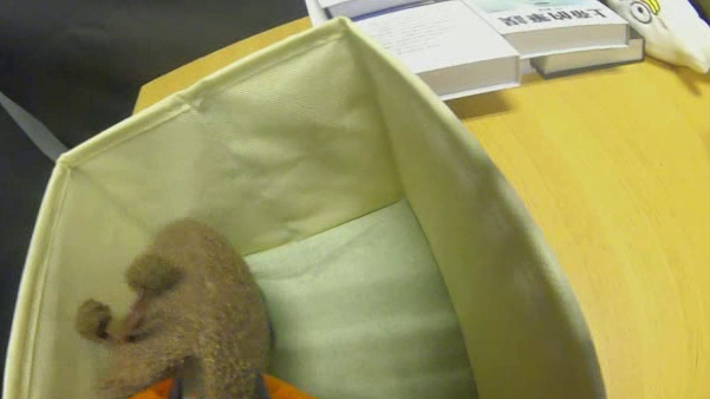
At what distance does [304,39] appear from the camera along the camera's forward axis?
6.58 inches

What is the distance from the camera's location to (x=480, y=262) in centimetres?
13.9

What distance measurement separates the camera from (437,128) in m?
0.131

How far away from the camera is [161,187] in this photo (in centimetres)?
20.5

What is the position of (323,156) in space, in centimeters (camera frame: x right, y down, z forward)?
(-1.7, -2.8, 21.9)

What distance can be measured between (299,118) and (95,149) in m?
0.112

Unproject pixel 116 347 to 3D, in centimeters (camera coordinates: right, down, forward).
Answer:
(-9.7, 7.3, 13.0)

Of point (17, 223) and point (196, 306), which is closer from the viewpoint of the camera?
point (196, 306)

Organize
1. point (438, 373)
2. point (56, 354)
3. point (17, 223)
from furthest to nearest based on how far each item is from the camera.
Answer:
1. point (17, 223)
2. point (438, 373)
3. point (56, 354)

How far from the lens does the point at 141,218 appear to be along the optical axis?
0.213m

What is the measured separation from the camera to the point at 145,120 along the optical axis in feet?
0.568

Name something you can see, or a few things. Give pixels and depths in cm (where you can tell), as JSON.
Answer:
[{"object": "white penguin toy", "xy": [652, 5]}, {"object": "light wooden table", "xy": [629, 182]}, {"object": "fuzzy brown shoe", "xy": [197, 312], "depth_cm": 13.4}, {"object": "open cream fabric storage box", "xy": [510, 265], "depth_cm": 10.7}]

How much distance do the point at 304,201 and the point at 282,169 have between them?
0.031m

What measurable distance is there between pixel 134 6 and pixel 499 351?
0.704 meters

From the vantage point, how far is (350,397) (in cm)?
19.7

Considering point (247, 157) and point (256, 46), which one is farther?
point (256, 46)

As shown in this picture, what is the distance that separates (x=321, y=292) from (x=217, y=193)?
0.318 feet

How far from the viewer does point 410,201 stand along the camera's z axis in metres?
0.244
